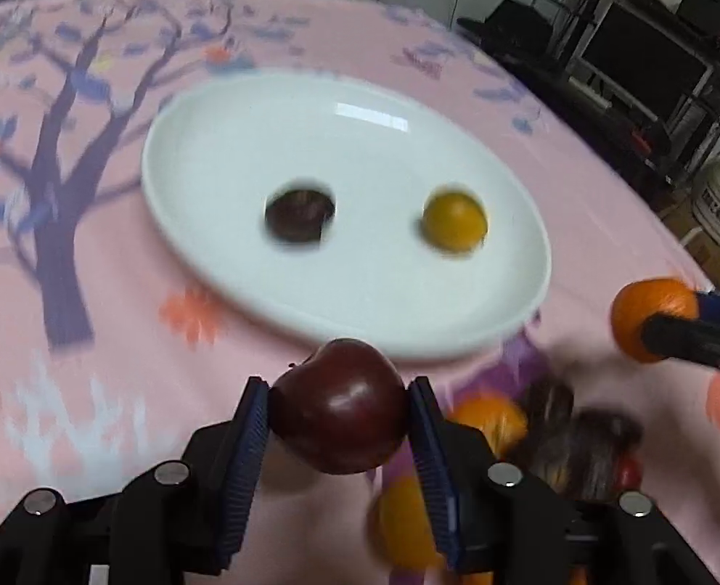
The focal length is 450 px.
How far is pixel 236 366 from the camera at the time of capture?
186 mm

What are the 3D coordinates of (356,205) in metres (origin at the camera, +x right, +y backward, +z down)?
(-0.002, -0.276, -0.054)

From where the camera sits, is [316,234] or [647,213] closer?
[316,234]

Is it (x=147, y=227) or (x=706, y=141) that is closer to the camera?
(x=147, y=227)

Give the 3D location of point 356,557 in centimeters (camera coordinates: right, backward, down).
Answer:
(0.0, -15.3, 10.4)

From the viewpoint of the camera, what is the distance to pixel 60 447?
0.14m

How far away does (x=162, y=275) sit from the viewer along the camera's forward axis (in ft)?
0.66

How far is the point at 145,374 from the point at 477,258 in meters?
0.21

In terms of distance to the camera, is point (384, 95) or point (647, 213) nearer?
point (384, 95)

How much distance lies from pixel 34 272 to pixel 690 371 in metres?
0.45

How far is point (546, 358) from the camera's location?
0.25 m

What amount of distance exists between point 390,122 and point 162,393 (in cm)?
27.8

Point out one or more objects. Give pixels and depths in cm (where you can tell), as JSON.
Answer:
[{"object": "dark brown fruit", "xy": [300, 218], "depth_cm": 22.2}, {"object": "small yellow-orange fruit", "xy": [453, 221], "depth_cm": 25.6}, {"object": "dark red plum", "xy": [340, 416], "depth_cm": 10.7}, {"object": "white plate", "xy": [343, 311]}]

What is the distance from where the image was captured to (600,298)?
30.7cm

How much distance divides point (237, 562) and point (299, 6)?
62.5 cm

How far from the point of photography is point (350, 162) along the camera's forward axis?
30.5 cm

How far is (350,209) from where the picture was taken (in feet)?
0.89

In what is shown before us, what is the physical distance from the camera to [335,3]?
1.855 feet
